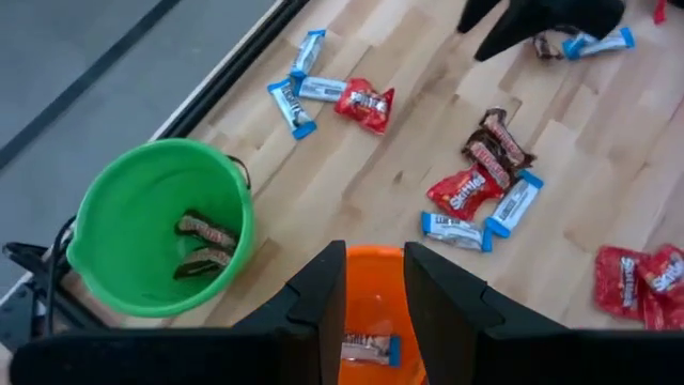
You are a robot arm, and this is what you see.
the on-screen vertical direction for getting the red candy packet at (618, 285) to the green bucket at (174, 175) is up
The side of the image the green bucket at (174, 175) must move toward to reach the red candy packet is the right.
